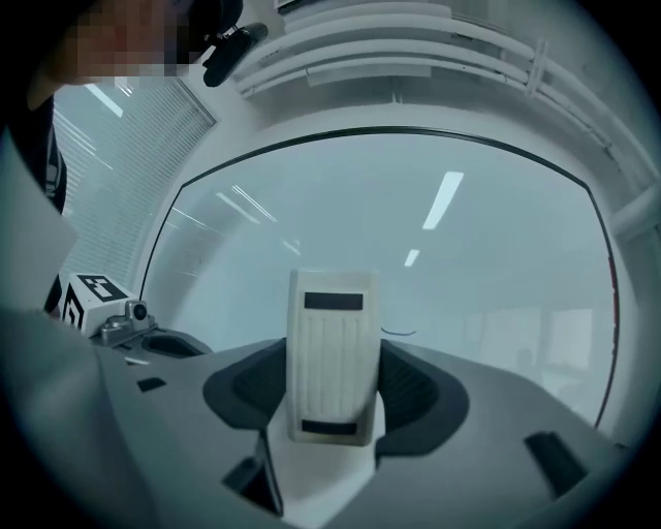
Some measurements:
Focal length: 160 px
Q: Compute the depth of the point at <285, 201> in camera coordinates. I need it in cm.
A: 21.4
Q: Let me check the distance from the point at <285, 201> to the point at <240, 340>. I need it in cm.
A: 19.9
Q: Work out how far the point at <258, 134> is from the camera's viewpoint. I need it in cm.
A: 99.5
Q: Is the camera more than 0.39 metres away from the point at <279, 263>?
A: no
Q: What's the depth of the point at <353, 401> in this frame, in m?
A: 0.070
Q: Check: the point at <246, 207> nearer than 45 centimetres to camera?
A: yes
